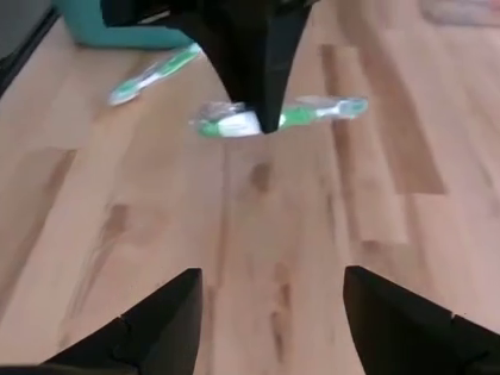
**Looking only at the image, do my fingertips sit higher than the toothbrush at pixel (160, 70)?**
no

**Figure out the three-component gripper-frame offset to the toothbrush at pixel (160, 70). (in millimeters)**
99 left / 55 up / 333 forward

